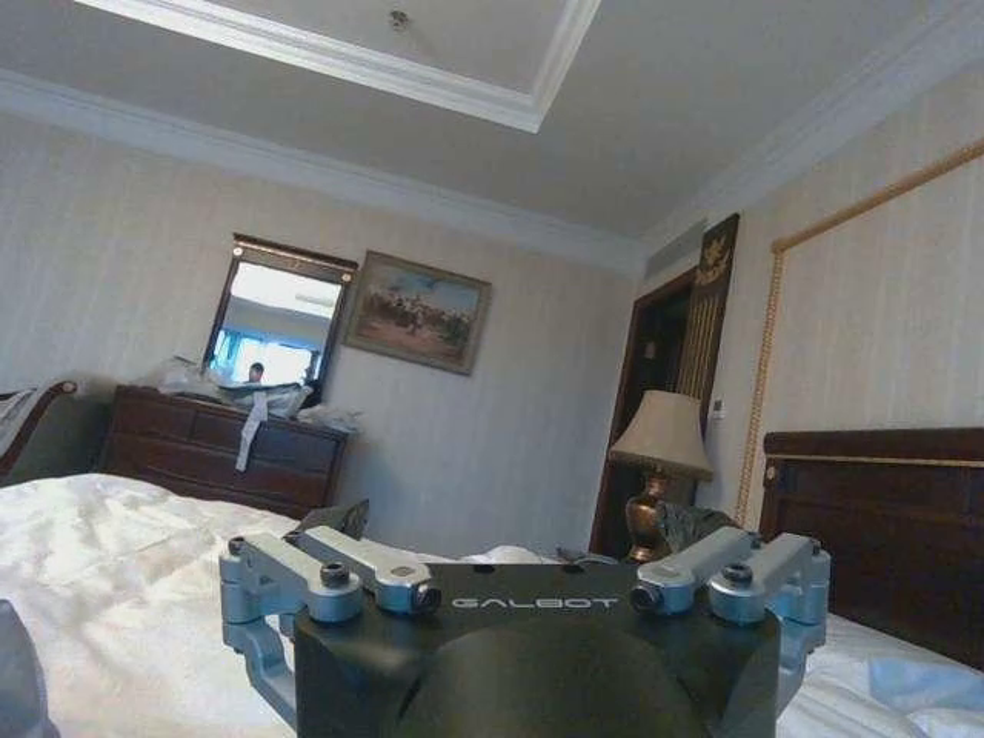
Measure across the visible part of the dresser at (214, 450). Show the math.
Physical size ≈ 115.3 cm
Opposite edges: (108, 425), (335, 480)
Size in the image = √((335 - 108)² + (480 - 425)²) = 234 px
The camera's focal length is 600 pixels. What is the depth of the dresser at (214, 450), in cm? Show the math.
Depth = focal length · physical size / size in the image = 600 · 115.3 / 234 = 295.6 cm
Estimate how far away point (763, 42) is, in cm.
211.0
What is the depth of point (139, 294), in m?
3.52
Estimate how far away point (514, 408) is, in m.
3.80
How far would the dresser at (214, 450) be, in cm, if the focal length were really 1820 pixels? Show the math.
Depth = focal length · physical size / size in the image = 1820 · 115.3 / 234 = 896.8 cm
